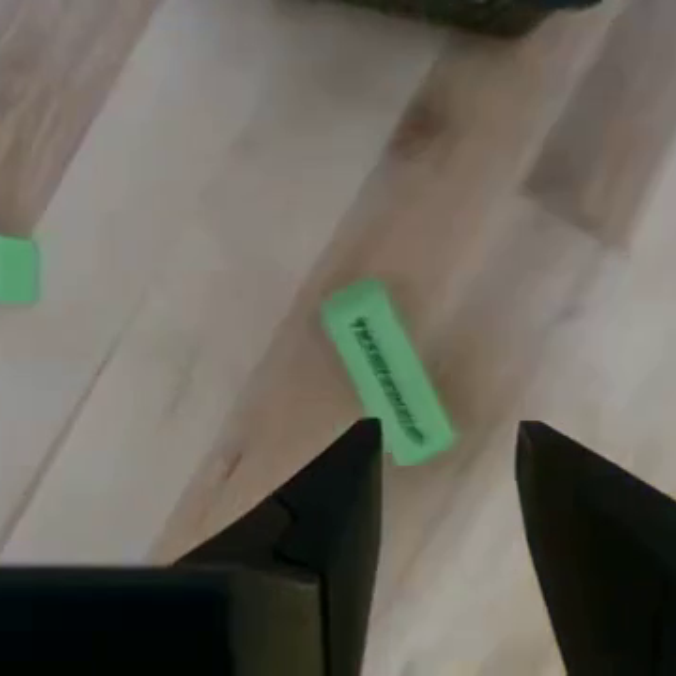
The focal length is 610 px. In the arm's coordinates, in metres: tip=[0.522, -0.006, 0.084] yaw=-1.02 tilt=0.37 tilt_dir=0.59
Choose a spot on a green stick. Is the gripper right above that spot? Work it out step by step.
Green stick: pixel (384, 368)
Spot straight below the gripper: (432, 404)
Error right in the image ≈ -0.015 m
Error up in the image ≈ 0.010 m
Image right, in the arm's axes = (cos(yaw), sin(yaw)) = (cos(-1.02), sin(-1.02)) = (0.523, -0.852)
Image up, in the arm's axes = (-sin(yaw), cos(yaw)) = (0.852, 0.523)
Move = error right × image right + error up × image up = -0.015 × (0.523, -0.852) + 0.010 × (0.852, 0.523) = (0.001, 0.018) m
New position = tip + move = (0.522, -0.006) + (0.001, 0.018) = (0.523, 0.012) m
Distance to move = √(0.001² + 0.018²) = 0.018 m
Lined up (within 0.02 m)? 0.018 < 0.02, so yes
